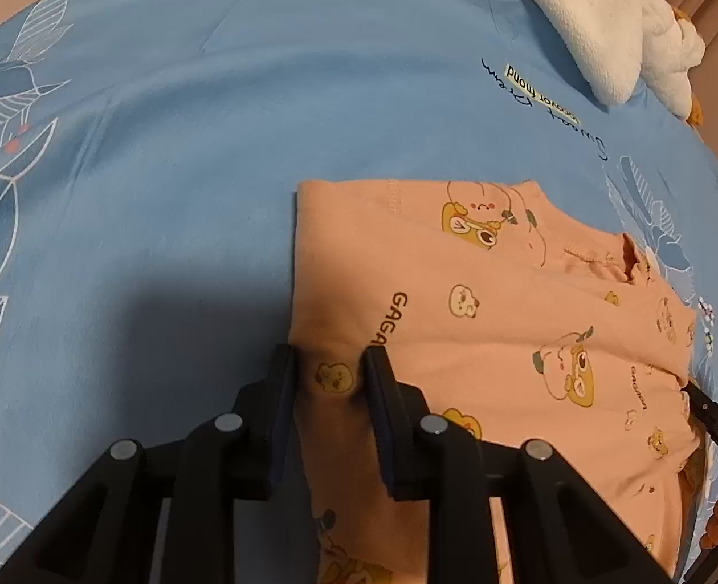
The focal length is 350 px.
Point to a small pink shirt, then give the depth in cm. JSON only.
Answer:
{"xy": [490, 309], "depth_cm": 14.2}

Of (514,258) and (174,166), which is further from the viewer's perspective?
(514,258)

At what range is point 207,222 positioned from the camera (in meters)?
0.120

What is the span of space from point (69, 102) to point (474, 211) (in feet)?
0.727

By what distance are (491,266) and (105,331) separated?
0.155 metres

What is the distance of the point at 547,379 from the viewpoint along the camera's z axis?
15.3cm

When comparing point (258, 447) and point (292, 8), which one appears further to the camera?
point (292, 8)

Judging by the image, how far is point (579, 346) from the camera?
6.47 inches

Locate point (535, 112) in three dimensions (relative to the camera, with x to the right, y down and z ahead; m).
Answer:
(0.155, -0.150, 0.243)

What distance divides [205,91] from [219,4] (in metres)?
0.126

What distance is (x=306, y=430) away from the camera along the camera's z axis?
0.107 meters

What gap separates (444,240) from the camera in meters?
0.141

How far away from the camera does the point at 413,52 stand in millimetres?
195

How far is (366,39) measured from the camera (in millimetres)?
187

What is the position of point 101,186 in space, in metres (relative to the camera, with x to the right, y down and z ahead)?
(-0.103, -0.041, 0.108)

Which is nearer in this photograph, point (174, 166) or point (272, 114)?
point (174, 166)

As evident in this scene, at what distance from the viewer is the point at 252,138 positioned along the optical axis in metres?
0.137

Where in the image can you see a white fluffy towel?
[586,12]

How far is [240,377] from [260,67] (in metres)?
0.142

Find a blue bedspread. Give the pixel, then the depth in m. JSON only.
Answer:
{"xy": [216, 138], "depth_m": 0.130}
